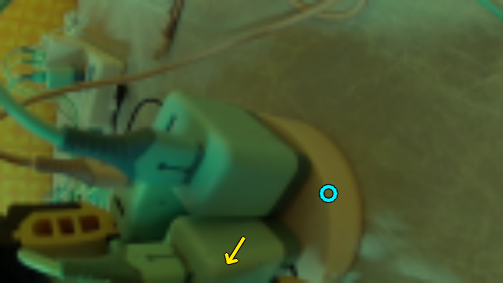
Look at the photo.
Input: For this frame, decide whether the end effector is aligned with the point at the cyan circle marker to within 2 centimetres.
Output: No
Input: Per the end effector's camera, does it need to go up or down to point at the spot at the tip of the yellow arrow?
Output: Up
